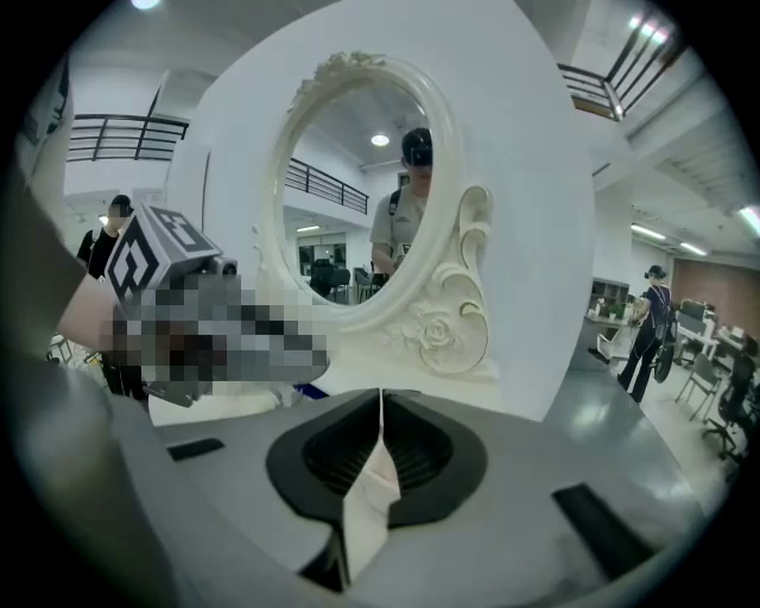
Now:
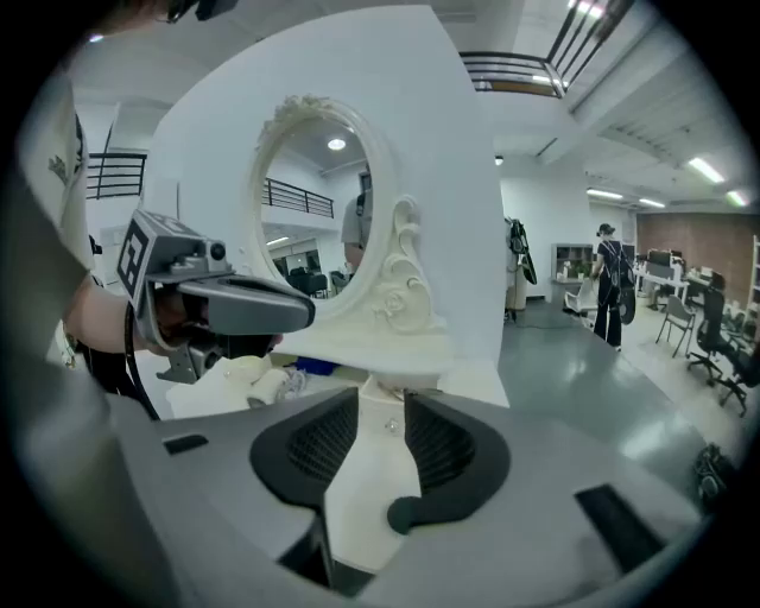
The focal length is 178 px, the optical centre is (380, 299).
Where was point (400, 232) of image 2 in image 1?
[466, 232]
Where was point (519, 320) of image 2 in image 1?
hidden
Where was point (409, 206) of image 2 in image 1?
[483, 196]
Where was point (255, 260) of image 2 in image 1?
[269, 245]
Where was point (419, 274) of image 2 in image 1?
[480, 300]
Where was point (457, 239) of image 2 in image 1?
[539, 259]
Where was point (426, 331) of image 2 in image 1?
[470, 377]
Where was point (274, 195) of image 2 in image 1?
[310, 182]
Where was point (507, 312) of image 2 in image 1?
hidden
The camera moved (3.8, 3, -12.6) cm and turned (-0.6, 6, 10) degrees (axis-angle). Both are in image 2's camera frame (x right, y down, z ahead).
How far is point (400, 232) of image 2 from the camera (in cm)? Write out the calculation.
Same point in image 1: (466, 232)
Lens distortion: too large to triangulate
Depth ~ 37.4 cm
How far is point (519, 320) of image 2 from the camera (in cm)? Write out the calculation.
Same point in image 1: hidden, so can't triangulate
Depth ~ 211.9 cm
